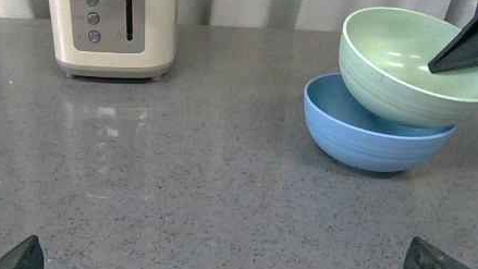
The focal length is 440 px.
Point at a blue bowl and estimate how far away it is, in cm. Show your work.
Position in the image: (369, 143)
Opposite edges: (303, 101), (428, 158)
Size in the image = sqrt((428 - 303)^2 + (158 - 101)^2) = 137 px
Actual size ≈ 11.3 cm
Depth = focal length * actual size / size in the image = 440 * 11.3 / 137 = 36.3 cm
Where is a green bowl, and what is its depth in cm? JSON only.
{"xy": [389, 45], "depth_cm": 42.6}
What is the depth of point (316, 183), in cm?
38.1
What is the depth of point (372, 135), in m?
0.35
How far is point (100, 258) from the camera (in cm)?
29.8
